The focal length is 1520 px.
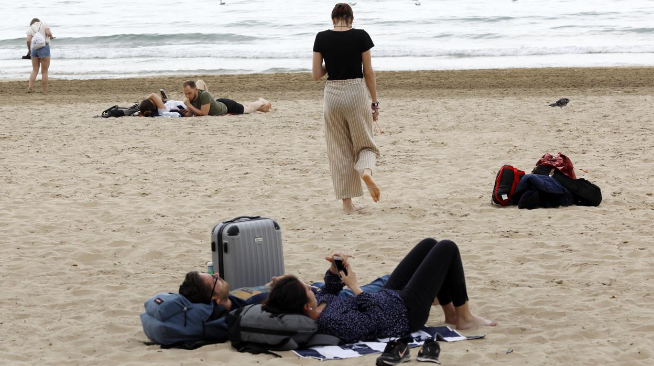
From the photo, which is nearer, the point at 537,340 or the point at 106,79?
the point at 537,340

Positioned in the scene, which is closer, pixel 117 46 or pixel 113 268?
pixel 113 268

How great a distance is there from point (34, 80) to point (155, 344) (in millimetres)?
25063

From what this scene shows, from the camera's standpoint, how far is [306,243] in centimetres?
1233

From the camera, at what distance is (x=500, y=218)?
1331 cm

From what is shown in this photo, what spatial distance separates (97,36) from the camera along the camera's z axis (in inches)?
2677

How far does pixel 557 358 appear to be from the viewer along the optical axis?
756 cm

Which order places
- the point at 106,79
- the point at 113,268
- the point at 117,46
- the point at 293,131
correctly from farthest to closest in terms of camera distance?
the point at 117,46 > the point at 106,79 > the point at 293,131 > the point at 113,268

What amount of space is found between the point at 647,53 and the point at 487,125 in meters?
25.2

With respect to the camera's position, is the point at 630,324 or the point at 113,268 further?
the point at 113,268

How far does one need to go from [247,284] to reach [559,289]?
2019mm

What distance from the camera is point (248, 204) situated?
47.9 feet

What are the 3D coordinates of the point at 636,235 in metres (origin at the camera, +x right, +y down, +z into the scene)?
(2.45, 0.42, 11.98)

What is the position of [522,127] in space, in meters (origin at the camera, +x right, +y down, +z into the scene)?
(2.77, -0.79, 21.53)

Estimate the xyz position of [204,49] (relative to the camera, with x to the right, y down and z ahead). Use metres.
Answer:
(-4.67, -5.09, 57.78)

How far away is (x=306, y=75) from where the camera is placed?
1446 inches

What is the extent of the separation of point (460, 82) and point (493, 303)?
74.1ft

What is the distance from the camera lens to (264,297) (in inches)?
343

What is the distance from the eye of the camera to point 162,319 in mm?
8109

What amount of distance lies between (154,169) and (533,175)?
211 inches

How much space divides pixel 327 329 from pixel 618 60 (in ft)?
116

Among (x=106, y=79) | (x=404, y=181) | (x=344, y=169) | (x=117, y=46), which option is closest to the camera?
(x=344, y=169)

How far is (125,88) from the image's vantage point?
32.9 metres
